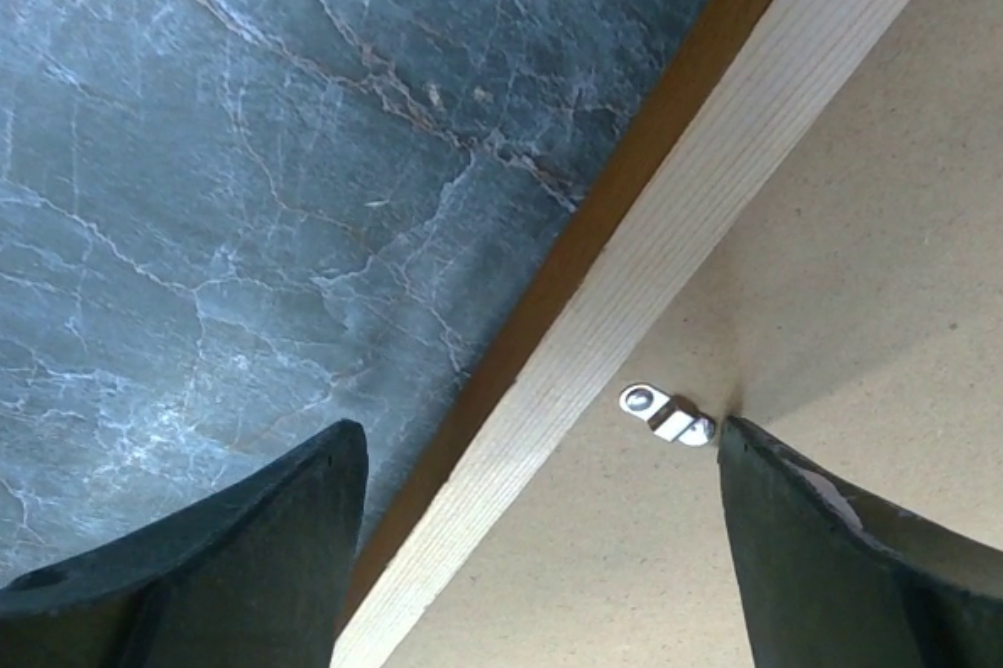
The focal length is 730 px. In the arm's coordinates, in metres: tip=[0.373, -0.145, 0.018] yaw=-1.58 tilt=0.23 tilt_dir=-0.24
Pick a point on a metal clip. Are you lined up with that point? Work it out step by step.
Metal clip: pixel (677, 421)
Going straight down, the gripper lands at: (538, 438)
Gap right in the picture ≈ 0.029 m
Gap up in the picture ≈ 0.002 m
Picture right, in the arm's axes = (cos(yaw), sin(yaw)) = (cos(-1.58), sin(-1.58)) = (-0.009, -1.000)
Picture up, in the arm's axes = (-sin(yaw), cos(yaw)) = (1.000, -0.009)
Move = gap right × picture right + gap up × picture up = 0.029 × (-0.009, -1.000) + 0.002 × (1.000, -0.009) = (0.002, -0.029) m
Target = tip + move = (0.373, -0.145) + (0.002, -0.029) = (0.375, -0.174) m
Length of the move = √(0.002² + (-0.029)²) = 0.029 m
Lined up (within 0.02 m)? 0.029 ≥ 0.02, so no
